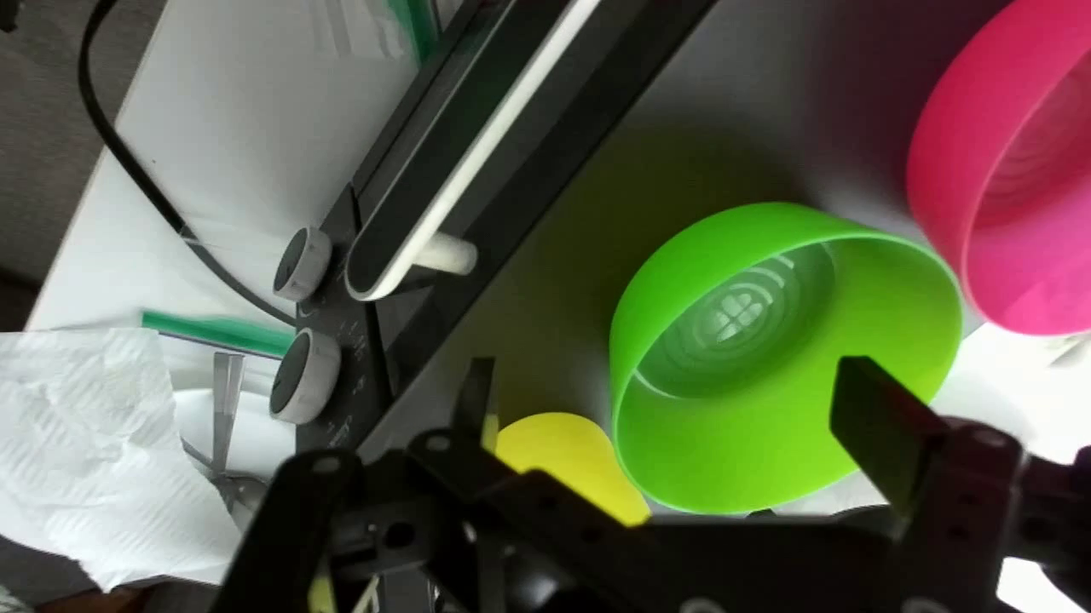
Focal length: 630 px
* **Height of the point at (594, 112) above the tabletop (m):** 0.195
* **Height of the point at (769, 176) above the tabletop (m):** 0.209
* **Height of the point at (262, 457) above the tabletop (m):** 0.000
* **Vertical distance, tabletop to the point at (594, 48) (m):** 0.175
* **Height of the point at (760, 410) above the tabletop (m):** 0.221
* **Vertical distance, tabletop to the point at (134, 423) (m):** 0.023
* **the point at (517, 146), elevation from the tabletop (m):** 0.173
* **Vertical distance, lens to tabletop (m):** 0.390
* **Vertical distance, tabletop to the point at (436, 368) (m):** 0.209
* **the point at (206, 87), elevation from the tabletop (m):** 0.000
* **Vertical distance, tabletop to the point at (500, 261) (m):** 0.206
